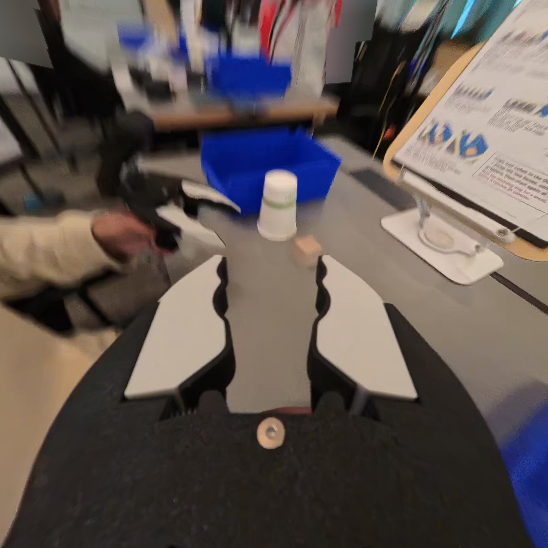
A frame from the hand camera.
The camera is separated from the point at <52, 141> by 7.2 ft.
The camera sees the point at <386, 33> at a depth of 4.7 ft.
Measured from the camera, the closer of the point at <44, 414> and the point at <160, 168> is the point at <44, 414>.
Of the point at <122, 154> and the point at <80, 30>, the one sitting further away is the point at <80, 30>.
Taking depth into account, the point at <386, 33> and the point at <44, 414> are 7.3 ft apart.
